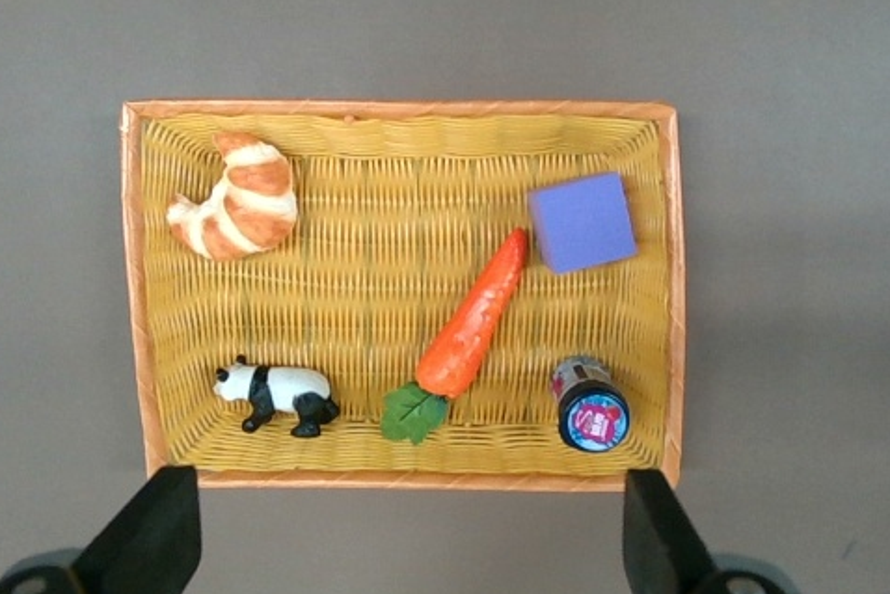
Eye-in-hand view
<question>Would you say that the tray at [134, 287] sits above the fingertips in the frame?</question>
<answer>Yes.</answer>
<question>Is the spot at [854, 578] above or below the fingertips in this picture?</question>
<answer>Below.</answer>
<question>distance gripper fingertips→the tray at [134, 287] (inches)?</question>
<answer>16.4 inches.</answer>
